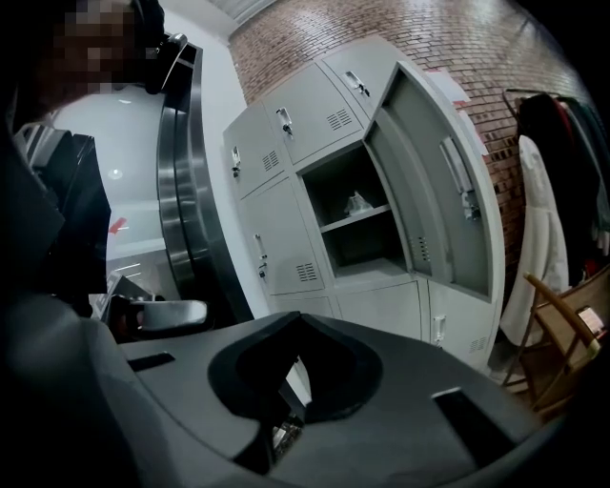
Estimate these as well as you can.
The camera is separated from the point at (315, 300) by 52 cm.
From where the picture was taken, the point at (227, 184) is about 65 cm away.
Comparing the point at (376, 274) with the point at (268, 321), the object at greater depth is the point at (376, 274).
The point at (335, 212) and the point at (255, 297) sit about 64 cm from each other.
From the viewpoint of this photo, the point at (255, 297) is 63 cm away.
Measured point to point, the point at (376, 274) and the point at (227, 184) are 78 cm apart.
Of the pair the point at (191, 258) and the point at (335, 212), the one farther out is the point at (335, 212).
